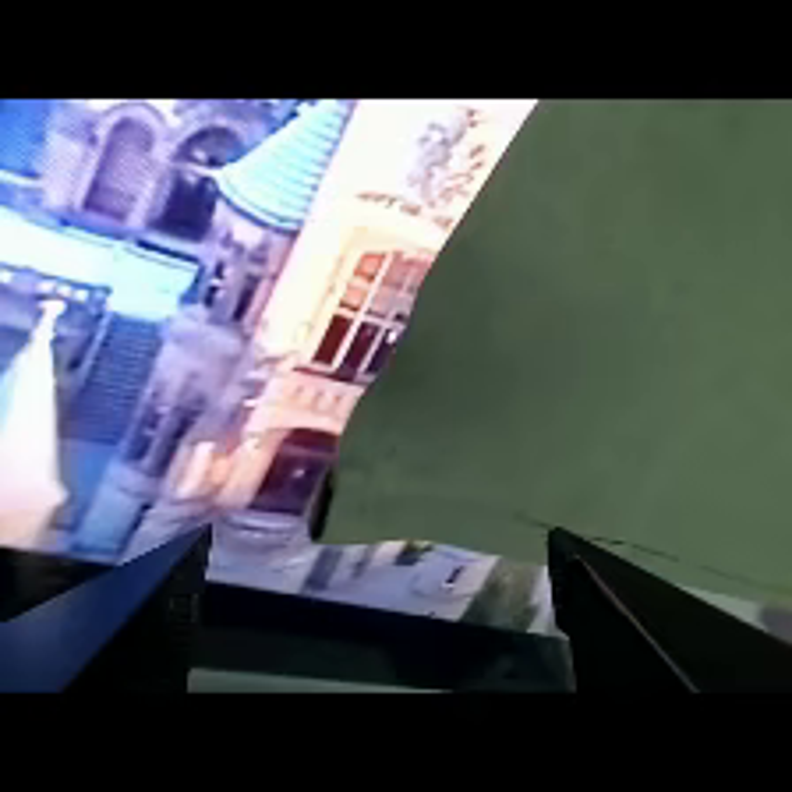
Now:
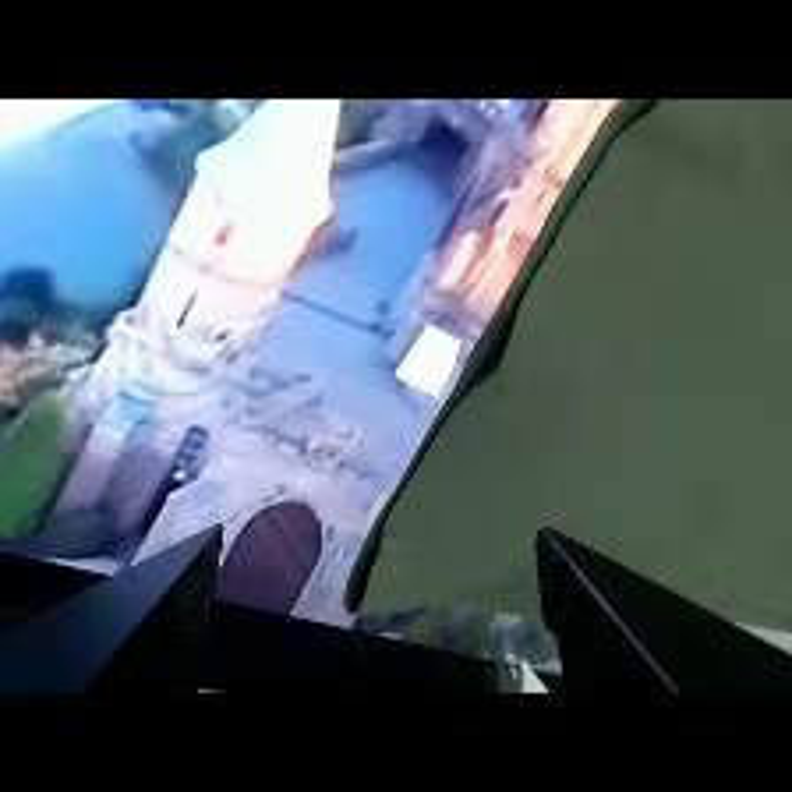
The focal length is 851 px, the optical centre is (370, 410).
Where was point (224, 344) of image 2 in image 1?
moved
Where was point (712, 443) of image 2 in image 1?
[761, 403]
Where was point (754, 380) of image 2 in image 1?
out of view
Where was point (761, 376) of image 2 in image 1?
out of view
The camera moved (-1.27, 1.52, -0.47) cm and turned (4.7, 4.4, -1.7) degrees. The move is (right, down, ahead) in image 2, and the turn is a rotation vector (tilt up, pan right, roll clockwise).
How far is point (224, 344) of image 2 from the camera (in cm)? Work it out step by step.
Same point in image 1: it moved, so can't triangulate
Depth: about 22.7 cm
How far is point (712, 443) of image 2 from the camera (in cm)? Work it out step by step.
Same point in image 1: (761, 403)
Lens distortion: small
Corrected for the turn = (761, 403) rotated by (-4.7, -4.4, 1.7) degrees = (684, 482)
Parallax in y = 482 - 443 = 39 px
Pixels from centre = 482 - 410 = 72 px
Depth = (focal length * move down - pixels from centre * move ahead) / parallax = (851 * 1.52 - 72 * (-0.47)) / 39 = (1293.52 - (-33.84)) / 39 = 1327.36 / 39 = 34.0 cm
